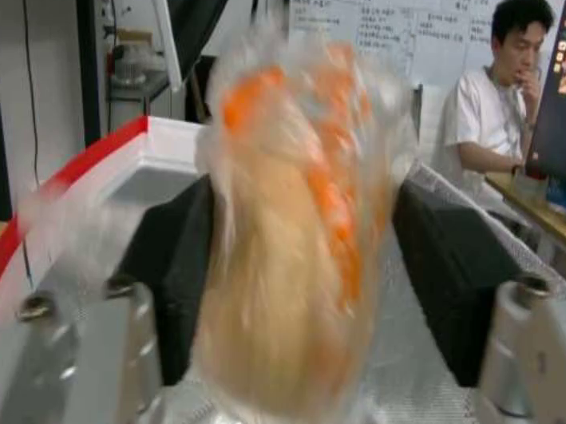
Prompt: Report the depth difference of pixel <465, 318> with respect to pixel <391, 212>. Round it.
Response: roughly -3 centimeters

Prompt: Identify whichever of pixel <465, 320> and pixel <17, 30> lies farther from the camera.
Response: pixel <17, 30>

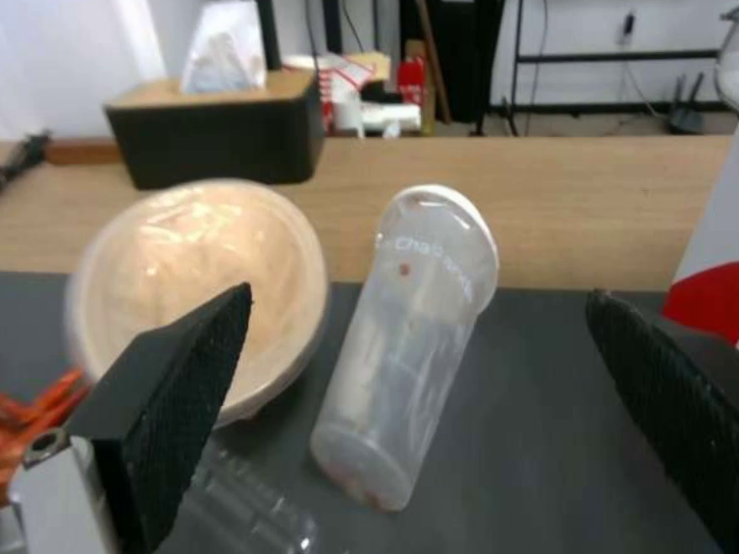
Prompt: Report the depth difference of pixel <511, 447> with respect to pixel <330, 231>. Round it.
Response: roughly -17 centimeters

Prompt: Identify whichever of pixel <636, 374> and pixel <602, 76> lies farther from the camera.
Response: pixel <602, 76>

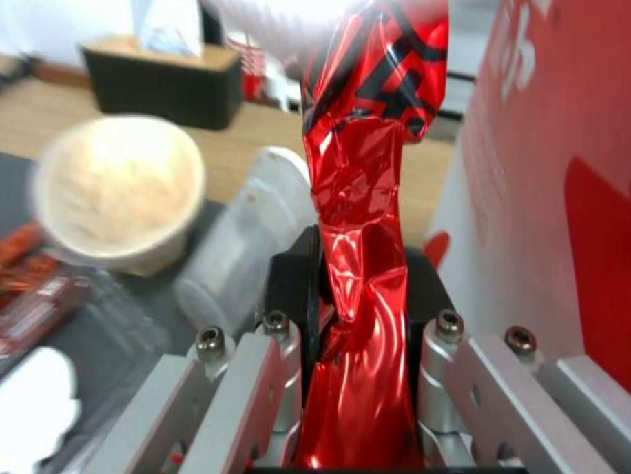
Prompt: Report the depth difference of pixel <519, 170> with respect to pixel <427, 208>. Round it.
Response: roughly -31 centimeters

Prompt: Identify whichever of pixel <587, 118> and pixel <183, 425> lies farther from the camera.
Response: pixel <587, 118>

